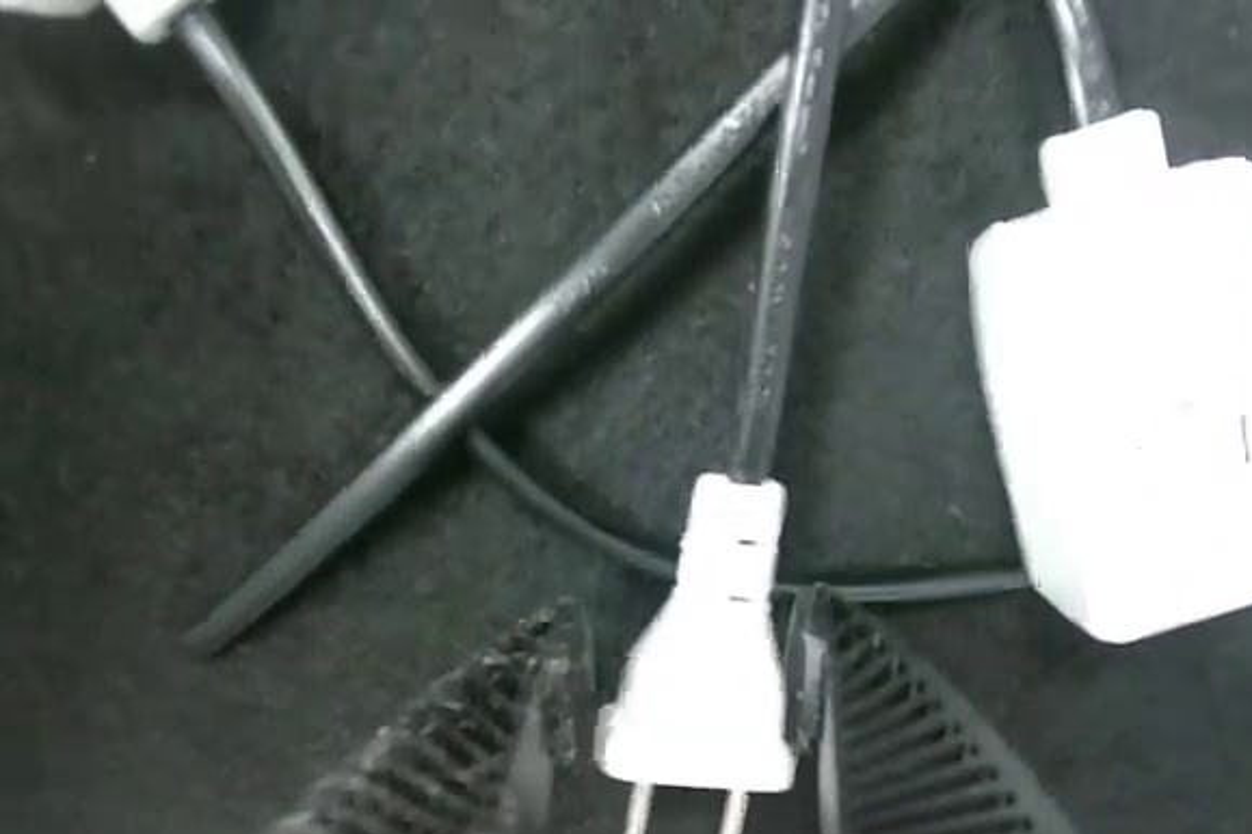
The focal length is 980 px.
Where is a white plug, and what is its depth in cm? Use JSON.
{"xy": [1147, 333], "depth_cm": 10.4}
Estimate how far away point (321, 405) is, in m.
0.122
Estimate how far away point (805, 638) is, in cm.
11.9
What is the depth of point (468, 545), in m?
0.127
